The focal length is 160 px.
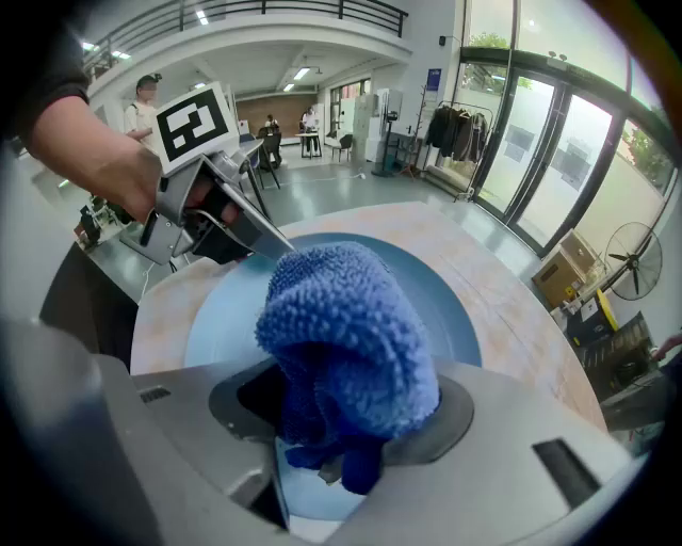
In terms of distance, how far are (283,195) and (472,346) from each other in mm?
2344

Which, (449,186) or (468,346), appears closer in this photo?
(468,346)

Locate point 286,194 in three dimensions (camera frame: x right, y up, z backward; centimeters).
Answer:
(-74.7, 102.4, -202.9)

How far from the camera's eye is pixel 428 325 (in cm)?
14.6

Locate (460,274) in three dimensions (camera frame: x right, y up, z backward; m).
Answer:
(0.180, -0.008, -0.209)

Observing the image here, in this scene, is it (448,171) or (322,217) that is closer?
(322,217)

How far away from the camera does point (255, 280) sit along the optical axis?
0.528 feet

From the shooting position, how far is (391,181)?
243.5 cm

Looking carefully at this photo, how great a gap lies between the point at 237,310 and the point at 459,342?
0.712ft

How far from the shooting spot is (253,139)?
5.267 feet

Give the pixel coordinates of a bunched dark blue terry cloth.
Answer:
(347, 320)

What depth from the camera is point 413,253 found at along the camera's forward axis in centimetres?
23.2

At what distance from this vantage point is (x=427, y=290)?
6.37 inches

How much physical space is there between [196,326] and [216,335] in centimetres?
2.5

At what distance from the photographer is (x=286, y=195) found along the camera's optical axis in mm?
2005

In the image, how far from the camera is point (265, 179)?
2448mm

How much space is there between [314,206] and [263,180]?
1.425 m

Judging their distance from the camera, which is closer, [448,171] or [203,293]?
[203,293]
